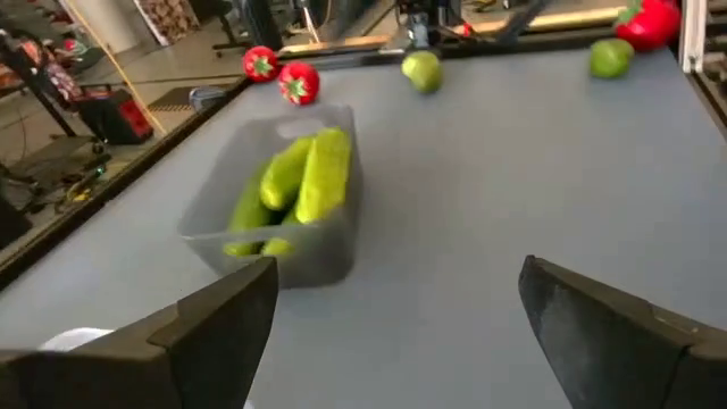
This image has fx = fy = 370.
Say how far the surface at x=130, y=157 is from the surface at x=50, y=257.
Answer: Approximately 276.4 centimeters
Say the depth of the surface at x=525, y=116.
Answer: Approximately 46.3 centimeters
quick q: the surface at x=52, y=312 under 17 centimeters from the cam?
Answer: No
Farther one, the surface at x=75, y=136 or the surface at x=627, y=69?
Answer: The surface at x=75, y=136
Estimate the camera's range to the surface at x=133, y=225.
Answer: Approximately 47.3 centimeters
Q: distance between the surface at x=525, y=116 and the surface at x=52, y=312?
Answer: Approximately 58.1 centimeters
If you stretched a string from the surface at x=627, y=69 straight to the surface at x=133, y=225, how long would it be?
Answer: Approximately 67.6 centimeters
